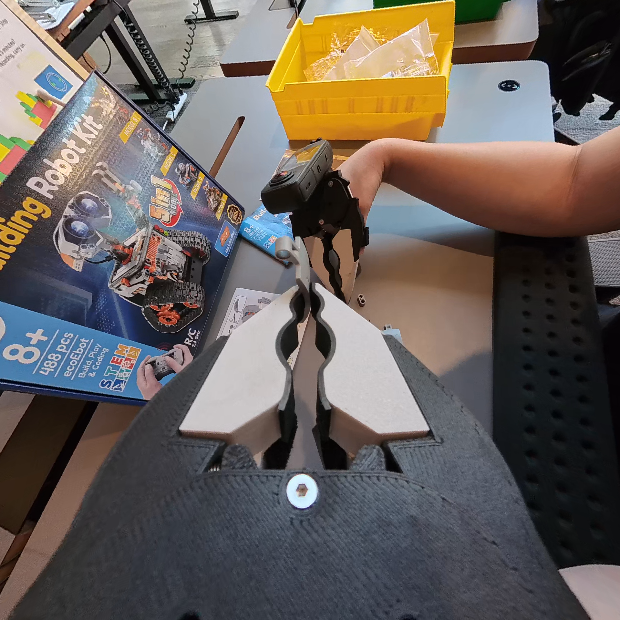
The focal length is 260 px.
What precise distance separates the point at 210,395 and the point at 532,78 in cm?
74.2

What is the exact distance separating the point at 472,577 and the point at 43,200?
1.187 feet

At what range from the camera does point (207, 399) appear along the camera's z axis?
73mm

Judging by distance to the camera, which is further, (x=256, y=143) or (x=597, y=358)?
(x=256, y=143)

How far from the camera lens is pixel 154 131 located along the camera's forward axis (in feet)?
1.05

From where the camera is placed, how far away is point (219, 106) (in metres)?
0.62

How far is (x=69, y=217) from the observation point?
0.823ft

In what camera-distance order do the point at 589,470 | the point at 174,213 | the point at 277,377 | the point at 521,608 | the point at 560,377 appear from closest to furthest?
the point at 521,608 → the point at 277,377 → the point at 589,470 → the point at 560,377 → the point at 174,213

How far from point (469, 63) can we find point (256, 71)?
52.2 cm

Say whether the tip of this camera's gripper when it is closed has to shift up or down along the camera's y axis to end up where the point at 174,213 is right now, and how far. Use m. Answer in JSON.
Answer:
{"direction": "up", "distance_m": 0.110}

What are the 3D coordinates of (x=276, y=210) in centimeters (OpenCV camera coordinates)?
(-3.2, -9.4, 24.6)

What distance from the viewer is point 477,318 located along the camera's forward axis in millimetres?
331

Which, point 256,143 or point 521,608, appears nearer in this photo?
point 521,608

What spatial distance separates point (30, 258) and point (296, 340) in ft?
0.90

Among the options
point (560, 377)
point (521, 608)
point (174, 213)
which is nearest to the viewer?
point (521, 608)

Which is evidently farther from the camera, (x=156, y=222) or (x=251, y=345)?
(x=156, y=222)

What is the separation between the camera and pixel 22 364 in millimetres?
222

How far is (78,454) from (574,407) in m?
0.59

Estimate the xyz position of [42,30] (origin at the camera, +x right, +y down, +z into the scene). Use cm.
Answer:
(-30.6, -31.9, 29.7)

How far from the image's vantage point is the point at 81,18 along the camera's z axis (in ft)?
4.41

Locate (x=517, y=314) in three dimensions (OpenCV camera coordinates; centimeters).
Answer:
(24.4, 0.5, 30.5)

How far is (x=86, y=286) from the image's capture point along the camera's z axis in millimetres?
260

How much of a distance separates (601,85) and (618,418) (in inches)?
47.34

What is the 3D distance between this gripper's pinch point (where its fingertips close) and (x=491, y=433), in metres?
0.28

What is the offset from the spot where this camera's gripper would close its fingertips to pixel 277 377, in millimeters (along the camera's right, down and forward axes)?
(-9, 35, -74)

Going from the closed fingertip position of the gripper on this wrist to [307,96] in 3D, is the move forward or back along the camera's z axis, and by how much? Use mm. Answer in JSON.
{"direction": "forward", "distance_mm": 283}

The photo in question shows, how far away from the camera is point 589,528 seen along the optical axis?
22.5 centimetres
